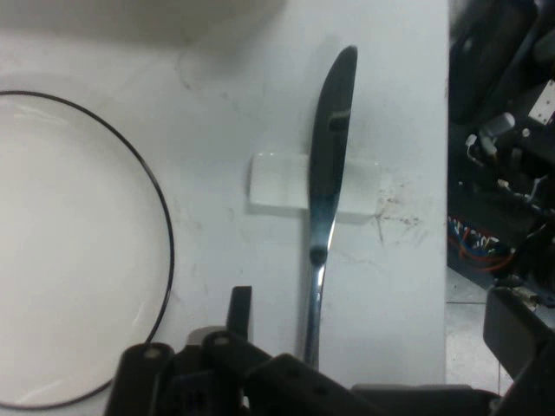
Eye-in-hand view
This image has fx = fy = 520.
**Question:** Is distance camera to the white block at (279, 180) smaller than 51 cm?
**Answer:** Yep

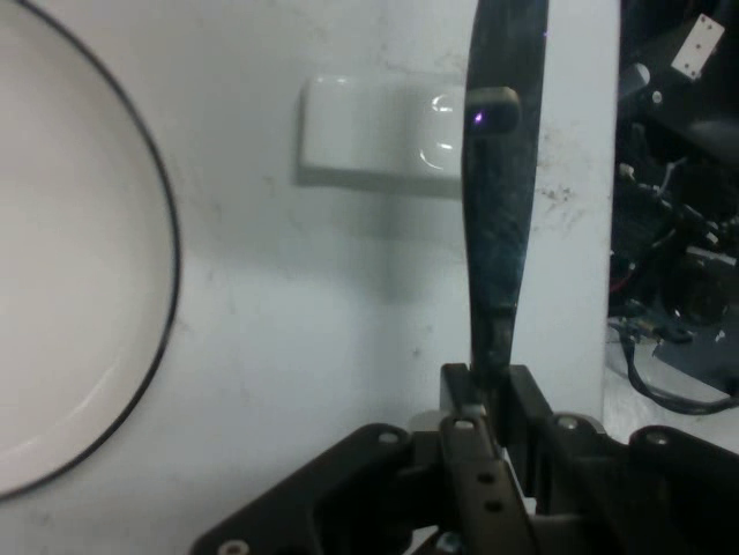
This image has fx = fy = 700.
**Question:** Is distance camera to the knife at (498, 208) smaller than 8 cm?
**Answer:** Nope

